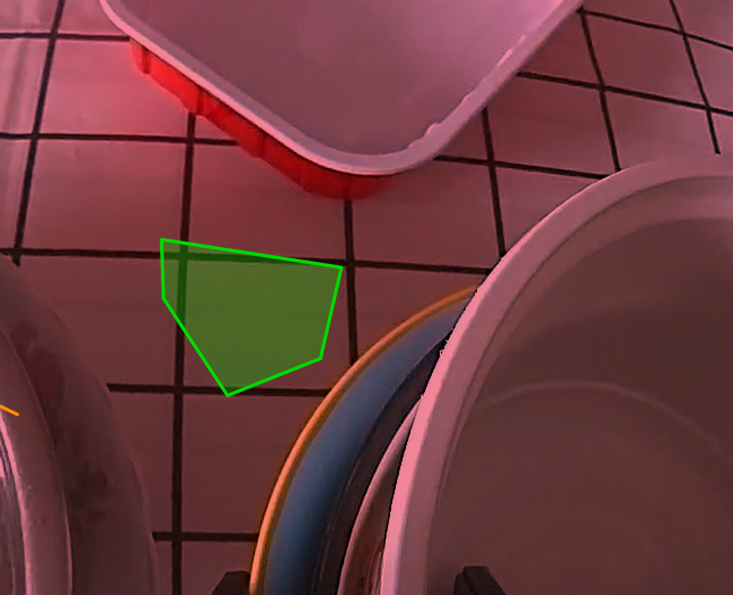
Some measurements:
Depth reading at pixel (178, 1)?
26.4cm
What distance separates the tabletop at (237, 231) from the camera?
24.1cm
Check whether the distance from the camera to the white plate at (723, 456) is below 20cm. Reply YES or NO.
YES
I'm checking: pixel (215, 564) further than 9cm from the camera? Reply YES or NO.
YES
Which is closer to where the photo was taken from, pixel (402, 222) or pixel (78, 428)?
pixel (78, 428)
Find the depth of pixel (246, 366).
22.6cm
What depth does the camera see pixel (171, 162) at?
24.6cm
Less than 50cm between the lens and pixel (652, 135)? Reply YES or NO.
YES
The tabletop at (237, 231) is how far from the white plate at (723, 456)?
14.5cm
